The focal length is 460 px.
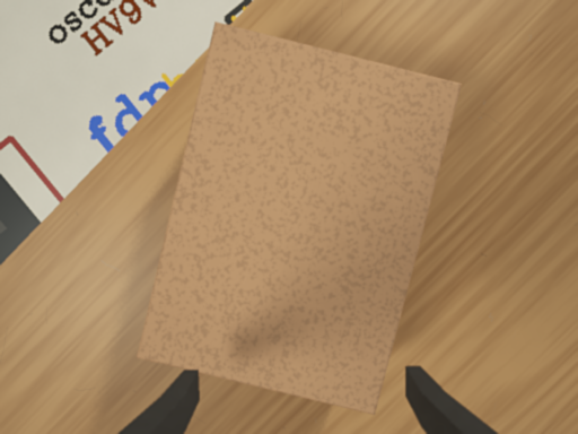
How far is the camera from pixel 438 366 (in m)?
0.220

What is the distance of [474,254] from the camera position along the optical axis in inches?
8.53

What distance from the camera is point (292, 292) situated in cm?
15.9

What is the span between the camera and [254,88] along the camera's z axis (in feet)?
0.508

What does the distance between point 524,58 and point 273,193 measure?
5.64 inches

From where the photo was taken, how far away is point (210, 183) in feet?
0.514

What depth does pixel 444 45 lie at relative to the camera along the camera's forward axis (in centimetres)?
21.2

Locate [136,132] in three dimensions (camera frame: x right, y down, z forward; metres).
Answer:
(-0.072, -0.039, 0.213)

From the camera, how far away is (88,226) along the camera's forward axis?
0.215 m

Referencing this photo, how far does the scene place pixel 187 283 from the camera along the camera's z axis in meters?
0.158

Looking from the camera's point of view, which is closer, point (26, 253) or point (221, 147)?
point (221, 147)

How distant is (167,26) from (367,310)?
156 mm

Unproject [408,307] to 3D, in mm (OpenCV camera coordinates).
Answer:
(57, 43, 218)

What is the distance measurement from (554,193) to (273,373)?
0.157 m

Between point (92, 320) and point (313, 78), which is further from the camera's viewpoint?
point (92, 320)

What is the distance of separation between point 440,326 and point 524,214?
6.6 cm

